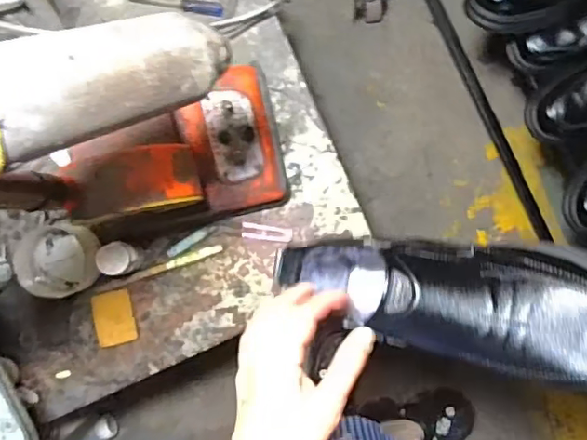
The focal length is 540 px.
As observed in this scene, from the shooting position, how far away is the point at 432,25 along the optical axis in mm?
1109

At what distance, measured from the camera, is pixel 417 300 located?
0.37 meters

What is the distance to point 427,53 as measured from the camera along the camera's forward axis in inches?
44.06

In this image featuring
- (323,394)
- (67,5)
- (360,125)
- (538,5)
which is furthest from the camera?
(360,125)

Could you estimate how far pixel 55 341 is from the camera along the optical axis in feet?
2.50

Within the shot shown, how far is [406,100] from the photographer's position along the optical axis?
1.12 metres

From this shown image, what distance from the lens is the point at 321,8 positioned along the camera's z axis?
1134mm

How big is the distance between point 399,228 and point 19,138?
3.037 ft

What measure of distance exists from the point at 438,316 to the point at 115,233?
1.641 ft

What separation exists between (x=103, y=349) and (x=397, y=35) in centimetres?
81.5

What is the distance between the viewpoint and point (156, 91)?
34.6 centimetres

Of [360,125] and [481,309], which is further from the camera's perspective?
[360,125]

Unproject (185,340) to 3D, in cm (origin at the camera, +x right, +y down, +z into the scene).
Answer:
(-14.5, 16.5, 76.6)

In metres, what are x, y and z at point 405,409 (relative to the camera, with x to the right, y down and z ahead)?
(0.229, 0.388, 1.083)

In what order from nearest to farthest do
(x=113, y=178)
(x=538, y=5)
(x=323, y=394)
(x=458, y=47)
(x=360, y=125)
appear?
(x=323, y=394) → (x=113, y=178) → (x=538, y=5) → (x=458, y=47) → (x=360, y=125)

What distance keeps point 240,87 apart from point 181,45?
362 mm

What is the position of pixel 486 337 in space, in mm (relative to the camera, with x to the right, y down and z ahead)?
(137, 83, 367)

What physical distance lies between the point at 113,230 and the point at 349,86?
0.63 m

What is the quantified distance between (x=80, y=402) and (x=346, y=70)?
2.588ft

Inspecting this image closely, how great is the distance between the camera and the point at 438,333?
1.243 ft

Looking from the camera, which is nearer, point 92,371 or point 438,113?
point 92,371

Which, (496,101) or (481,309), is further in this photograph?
(496,101)

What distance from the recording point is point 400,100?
1123 millimetres
